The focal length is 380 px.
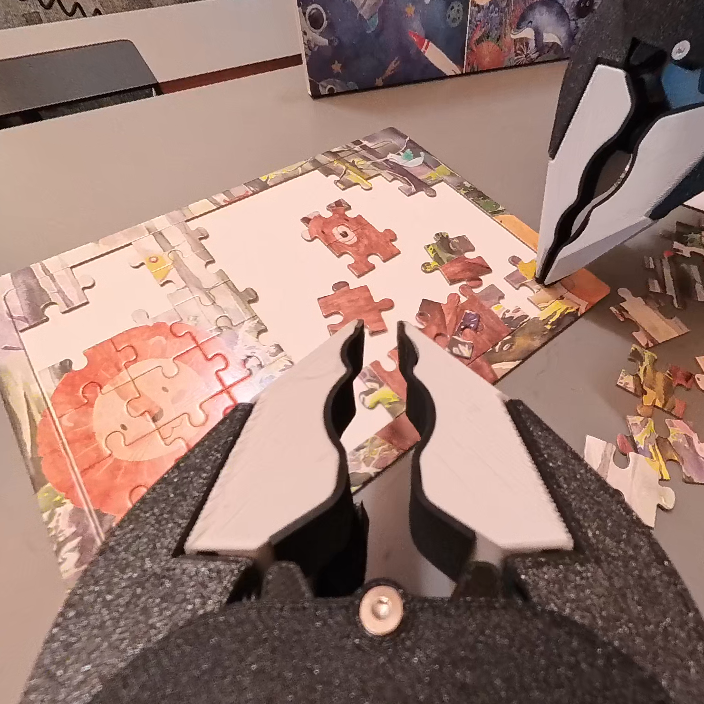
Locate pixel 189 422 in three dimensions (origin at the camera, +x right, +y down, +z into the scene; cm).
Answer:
(-7.5, 3.4, 18.7)

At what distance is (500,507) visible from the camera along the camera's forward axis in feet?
0.218

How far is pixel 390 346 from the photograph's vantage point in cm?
20.7

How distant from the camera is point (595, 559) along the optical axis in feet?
0.188

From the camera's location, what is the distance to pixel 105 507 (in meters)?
0.169

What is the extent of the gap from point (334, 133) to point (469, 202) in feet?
0.420

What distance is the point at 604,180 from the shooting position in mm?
203

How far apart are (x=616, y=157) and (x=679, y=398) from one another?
0.434 ft

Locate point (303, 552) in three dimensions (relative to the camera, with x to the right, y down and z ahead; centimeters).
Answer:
(-0.8, 3.6, 6.8)

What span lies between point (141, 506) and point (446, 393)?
68mm

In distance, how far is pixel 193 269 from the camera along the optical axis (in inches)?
9.43

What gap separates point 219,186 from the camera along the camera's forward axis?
28.0cm

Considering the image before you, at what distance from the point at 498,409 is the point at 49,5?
3.047 meters

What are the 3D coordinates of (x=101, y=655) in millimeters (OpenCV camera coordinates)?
(-32, 40, 53)

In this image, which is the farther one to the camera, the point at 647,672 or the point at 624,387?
the point at 624,387

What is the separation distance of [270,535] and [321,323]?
15.8 cm

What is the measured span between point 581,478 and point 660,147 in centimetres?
16.6

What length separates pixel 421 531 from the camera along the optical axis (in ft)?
0.243

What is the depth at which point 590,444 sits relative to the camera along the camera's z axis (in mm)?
173
